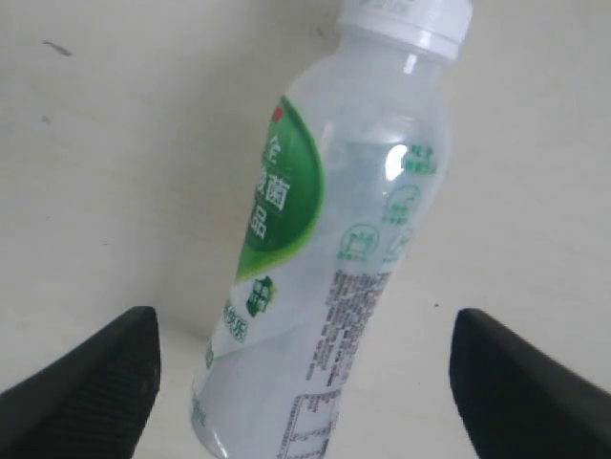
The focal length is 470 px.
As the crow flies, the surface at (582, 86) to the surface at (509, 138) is 32 mm.
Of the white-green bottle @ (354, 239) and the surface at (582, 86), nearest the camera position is the white-green bottle @ (354, 239).
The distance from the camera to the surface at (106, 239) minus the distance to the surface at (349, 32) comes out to 91 mm.
